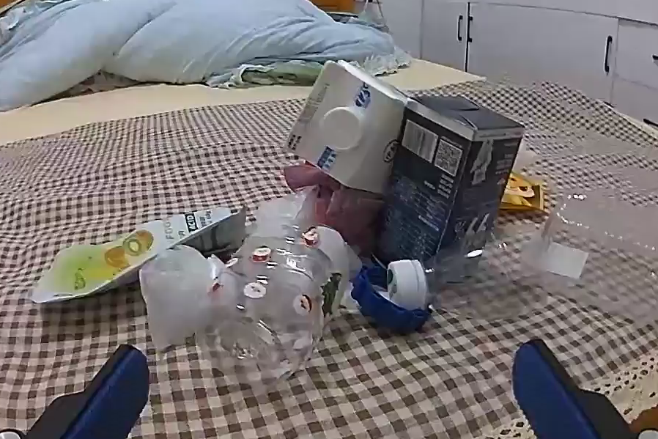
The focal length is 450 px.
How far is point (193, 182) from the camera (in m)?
0.525
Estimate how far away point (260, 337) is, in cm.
21.5
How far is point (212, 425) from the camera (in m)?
0.209
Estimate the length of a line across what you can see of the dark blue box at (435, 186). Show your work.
Real size: about 8.0 cm
Opposite edges: (390, 172), (498, 206)
Size in pixels = sqrt((498 - 390)^2 + (206 - 172)^2) = 113 px
